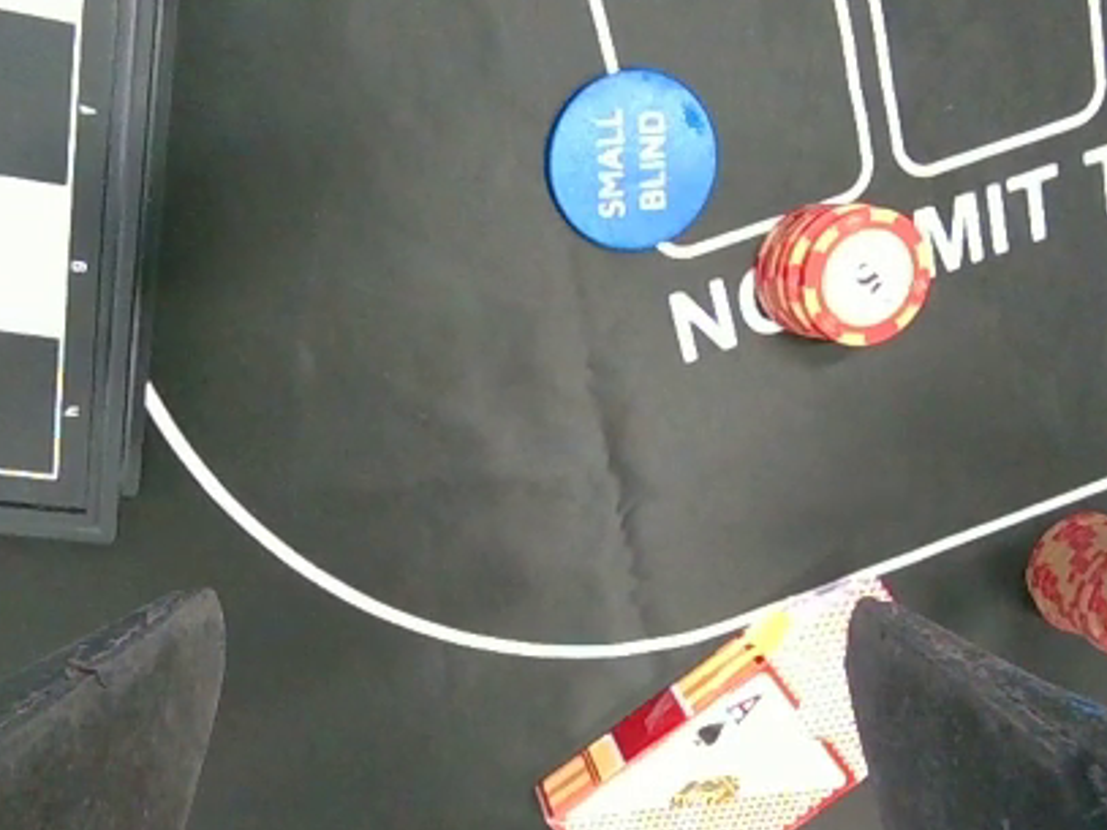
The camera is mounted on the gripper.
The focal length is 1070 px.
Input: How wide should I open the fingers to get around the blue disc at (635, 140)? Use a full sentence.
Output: The width of the blue disc at (635, 140) is 4.9 centimetres.
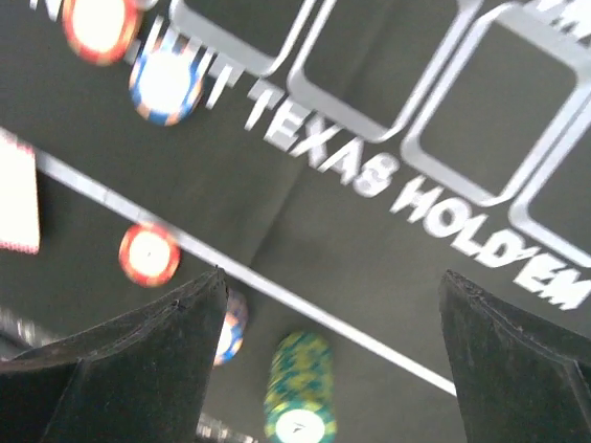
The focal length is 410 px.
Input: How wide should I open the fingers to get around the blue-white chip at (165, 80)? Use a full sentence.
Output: The width of the blue-white chip at (165, 80) is 4.1 centimetres.
